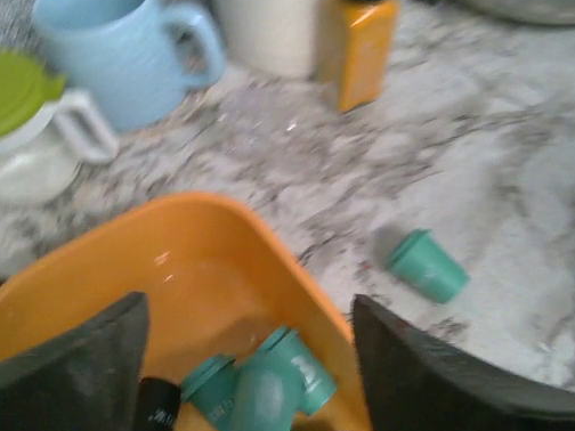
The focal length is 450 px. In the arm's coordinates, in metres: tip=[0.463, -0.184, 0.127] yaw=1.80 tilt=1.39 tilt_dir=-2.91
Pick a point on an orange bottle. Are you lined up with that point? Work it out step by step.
Orange bottle: at (359, 14)
Going straight down, the gripper lands at: (247, 367)
Gap right in the image ≈ 0.076 m
Gap up in the image ≈ 0.225 m
Image right, in the arm's axes = (cos(yaw), sin(yaw)) = (cos(1.80), sin(1.80)) = (-0.227, 0.974)
Image up, in the arm's axes = (-sin(yaw), cos(yaw)) = (-0.974, -0.227)
Move = gap right × image right + gap up × image up = 0.076 × (-0.227, 0.974) + 0.225 × (-0.974, -0.227) = (-0.236, 0.023) m
New position = tip + move = (0.463, -0.184) + (-0.236, 0.023) = (0.227, -0.161) m
Distance to move = √((-0.236)² + 0.023²) = 0.237 m
Lined up (within 0.02 m)? 0.237 ≥ 0.02, so no
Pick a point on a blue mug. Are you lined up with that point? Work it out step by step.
Blue mug: at (106, 30)
Going straight down, the gripper lands at: (247, 367)
Gap right in the image ≈ -0.092 m
Gap up in the image ≈ 0.212 m
Image right, in the arm's axes = (cos(yaw), sin(yaw)) = (cos(1.80), sin(1.80)) = (-0.227, 0.974)
Image up, in the arm's axes = (-sin(yaw), cos(yaw)) = (-0.974, -0.227)
Move = gap right × image right + gap up × image up = -0.092 × (-0.227, 0.974) + 0.212 × (-0.974, -0.227) = (-0.186, -0.138) m
New position = tip + move = (0.463, -0.184) + (-0.186, -0.138) = (0.277, -0.322) m
Distance to move = √((-0.186)² + (-0.138)²) = 0.232 m
Lined up (within 0.02 m)? 0.232 ≥ 0.02, so no
